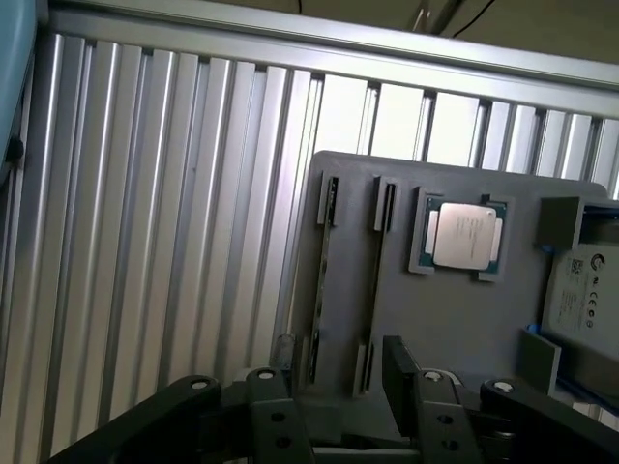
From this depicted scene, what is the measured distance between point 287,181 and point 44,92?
0.598ft

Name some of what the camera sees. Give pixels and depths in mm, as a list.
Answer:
- processor [464,235]: 248 mm
- holder [455,320]: 265 mm
- table [146,243]: 270 mm

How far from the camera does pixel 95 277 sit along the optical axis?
0.271m

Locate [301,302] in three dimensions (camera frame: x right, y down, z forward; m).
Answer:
(-0.005, 0.046, 0.269)

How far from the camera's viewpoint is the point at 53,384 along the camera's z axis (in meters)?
0.277

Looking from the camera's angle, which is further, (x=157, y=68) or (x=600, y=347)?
(x=157, y=68)

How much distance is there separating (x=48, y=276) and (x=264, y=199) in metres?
0.166

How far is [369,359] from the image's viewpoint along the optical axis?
0.249m

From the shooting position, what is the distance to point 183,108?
265 mm

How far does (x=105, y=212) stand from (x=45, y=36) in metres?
0.128

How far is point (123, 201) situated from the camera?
0.269 meters

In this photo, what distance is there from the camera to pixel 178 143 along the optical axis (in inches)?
10.50

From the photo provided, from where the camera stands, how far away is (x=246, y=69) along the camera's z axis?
0.864 feet

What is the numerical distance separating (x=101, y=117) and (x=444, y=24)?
1.772 feet

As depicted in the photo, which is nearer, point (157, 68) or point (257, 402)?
point (257, 402)

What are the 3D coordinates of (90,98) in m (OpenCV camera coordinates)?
(-0.154, -0.098, 0.265)

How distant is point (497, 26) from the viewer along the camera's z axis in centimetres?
107.1
